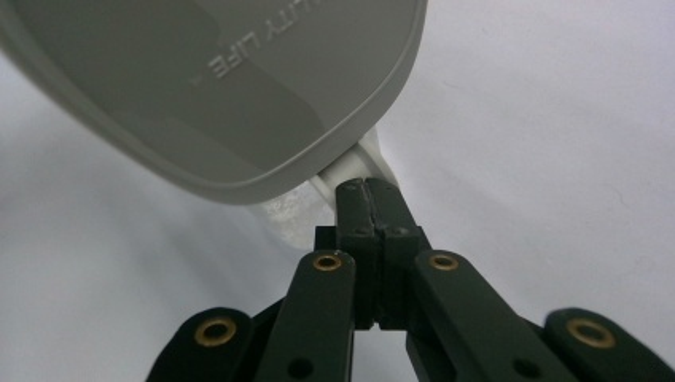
camera-to-pixel (492, 245) distance: 0.17 metres.
farther from camera (pixel (210, 239) vs pixel (403, 64)): Pixel (210, 239).
pixel (282, 249) rearward offset from pixel (421, 354): 0.13 metres.
pixel (518, 290) depth: 0.16 metres.
